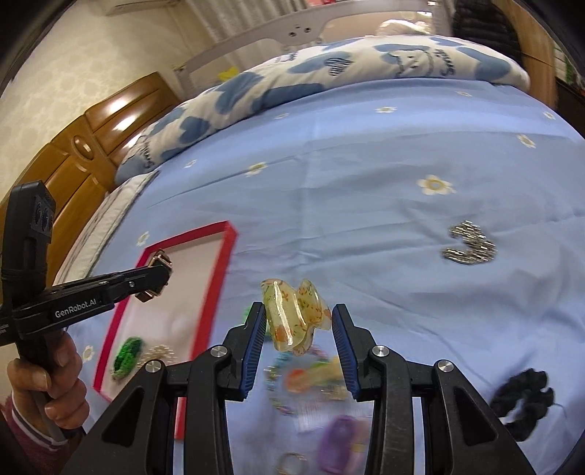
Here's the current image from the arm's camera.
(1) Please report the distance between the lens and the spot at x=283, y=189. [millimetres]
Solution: 348
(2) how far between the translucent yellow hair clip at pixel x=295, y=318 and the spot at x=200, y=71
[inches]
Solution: 72.8
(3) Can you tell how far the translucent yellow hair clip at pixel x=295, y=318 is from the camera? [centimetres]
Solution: 11.0
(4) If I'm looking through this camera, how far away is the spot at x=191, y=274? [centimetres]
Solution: 30.2
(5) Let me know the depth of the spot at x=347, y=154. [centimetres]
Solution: 35.2
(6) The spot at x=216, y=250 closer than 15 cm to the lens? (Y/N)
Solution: N
